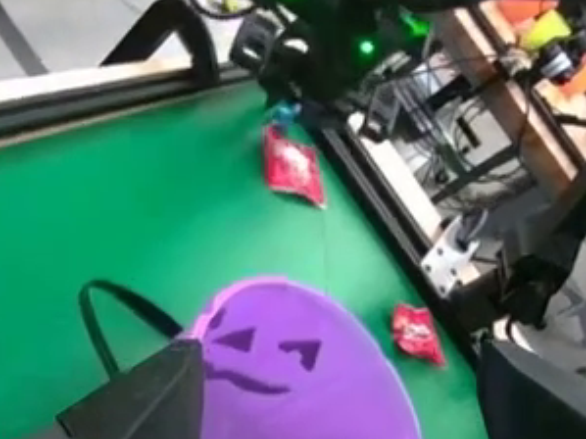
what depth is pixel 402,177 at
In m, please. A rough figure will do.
It's 0.87 m away.
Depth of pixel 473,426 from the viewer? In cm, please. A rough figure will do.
Maybe 68 cm.
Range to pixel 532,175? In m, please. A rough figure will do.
Estimated at 1.66 m.
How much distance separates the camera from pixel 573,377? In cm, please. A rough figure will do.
9 cm from the camera.
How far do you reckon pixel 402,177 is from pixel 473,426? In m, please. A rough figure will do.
Just about 0.34 m.
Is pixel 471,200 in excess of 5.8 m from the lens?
no
